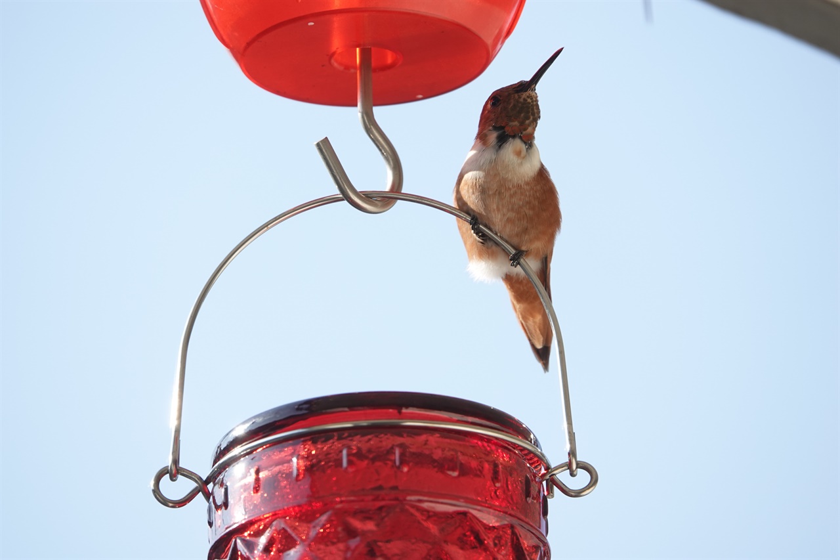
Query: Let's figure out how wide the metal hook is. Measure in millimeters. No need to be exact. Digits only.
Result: 21
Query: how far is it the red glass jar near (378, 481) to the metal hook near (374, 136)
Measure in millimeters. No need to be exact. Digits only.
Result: 108
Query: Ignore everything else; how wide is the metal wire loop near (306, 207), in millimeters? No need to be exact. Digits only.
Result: 96
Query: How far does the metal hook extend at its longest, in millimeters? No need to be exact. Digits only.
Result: 44
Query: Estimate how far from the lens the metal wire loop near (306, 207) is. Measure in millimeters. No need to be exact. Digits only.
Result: 383
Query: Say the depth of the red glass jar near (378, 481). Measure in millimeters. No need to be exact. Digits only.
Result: 325
